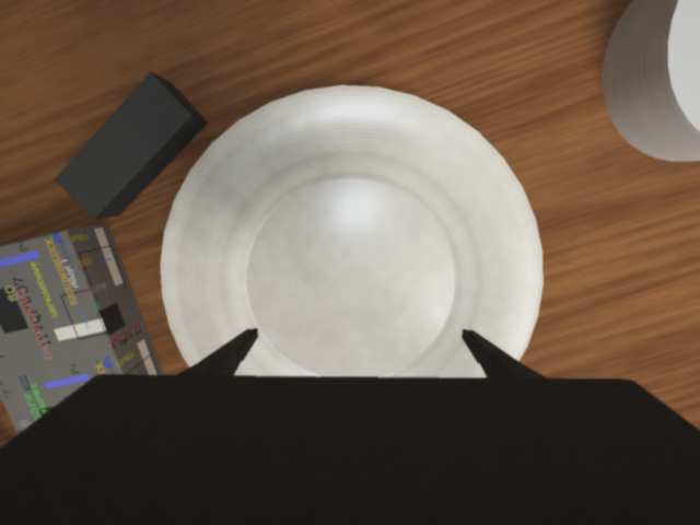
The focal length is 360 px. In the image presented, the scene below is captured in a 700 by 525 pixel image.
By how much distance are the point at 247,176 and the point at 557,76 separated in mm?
200

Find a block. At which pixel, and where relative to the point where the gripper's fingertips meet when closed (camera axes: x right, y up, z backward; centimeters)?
(131, 148), offset (-13.2, 9.8, -5.6)

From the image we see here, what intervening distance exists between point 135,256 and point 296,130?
14.3cm

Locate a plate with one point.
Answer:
(351, 241)

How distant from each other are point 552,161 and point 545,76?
51 millimetres

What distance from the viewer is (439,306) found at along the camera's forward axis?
0.25 m

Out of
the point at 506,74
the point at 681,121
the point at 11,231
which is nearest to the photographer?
the point at 681,121

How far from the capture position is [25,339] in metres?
0.22

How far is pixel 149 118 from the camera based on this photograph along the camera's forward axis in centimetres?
20.9

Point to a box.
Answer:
(66, 319)

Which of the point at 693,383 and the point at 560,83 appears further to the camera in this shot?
the point at 693,383

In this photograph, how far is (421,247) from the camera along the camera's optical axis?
0.24m

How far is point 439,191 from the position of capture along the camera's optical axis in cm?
22.8

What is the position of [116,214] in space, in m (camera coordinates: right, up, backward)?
(-0.155, 0.032, -0.240)

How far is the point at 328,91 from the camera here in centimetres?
21.0

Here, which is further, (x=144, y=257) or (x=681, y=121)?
(x=144, y=257)

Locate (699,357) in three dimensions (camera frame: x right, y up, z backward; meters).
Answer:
(0.247, -0.067, -0.255)

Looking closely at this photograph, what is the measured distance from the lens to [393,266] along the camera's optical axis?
24.3cm

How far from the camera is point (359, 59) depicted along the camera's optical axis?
0.728 feet

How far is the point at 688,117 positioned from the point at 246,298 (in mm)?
268
